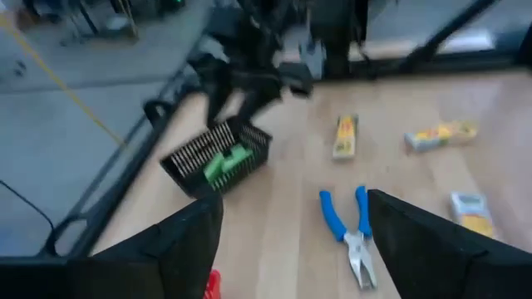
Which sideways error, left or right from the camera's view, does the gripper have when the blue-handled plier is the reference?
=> left
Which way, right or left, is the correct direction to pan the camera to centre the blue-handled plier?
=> right
